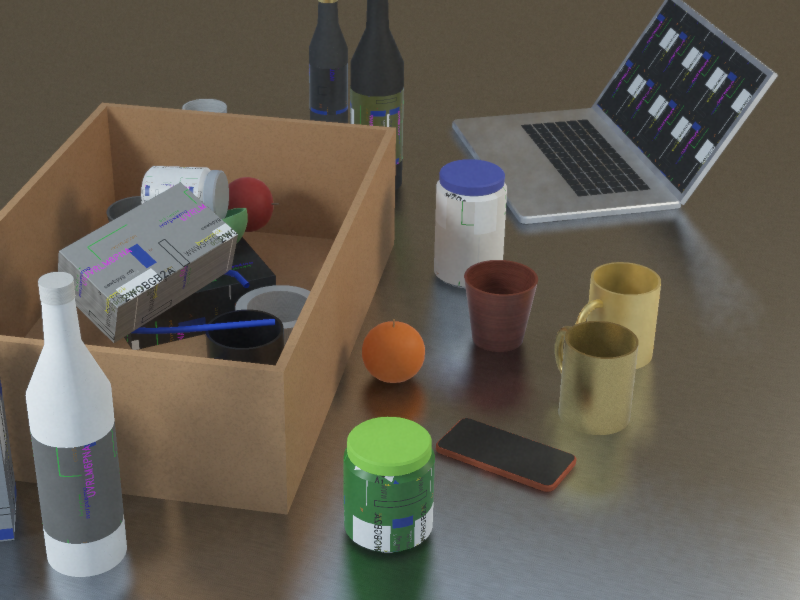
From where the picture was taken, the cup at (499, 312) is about 6 feet away.
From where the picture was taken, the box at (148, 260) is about 5 feet away.
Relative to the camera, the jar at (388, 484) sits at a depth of 5 feet.
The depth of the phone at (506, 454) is 5 feet.
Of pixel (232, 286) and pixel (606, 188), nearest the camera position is pixel (232, 286).
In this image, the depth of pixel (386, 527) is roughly 5 feet.
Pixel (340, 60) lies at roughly 7 feet from the camera.
